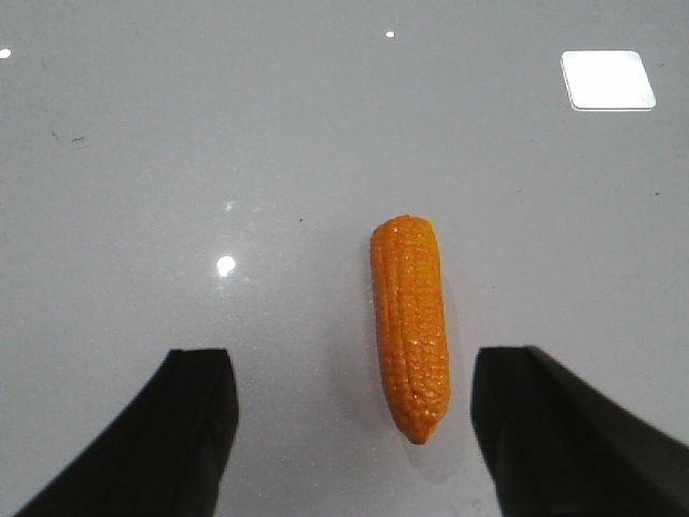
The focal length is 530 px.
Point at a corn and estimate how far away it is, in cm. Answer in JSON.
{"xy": [405, 257], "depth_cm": 31.7}
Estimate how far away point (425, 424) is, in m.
0.281
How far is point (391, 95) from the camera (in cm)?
45.1
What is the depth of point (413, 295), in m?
0.305
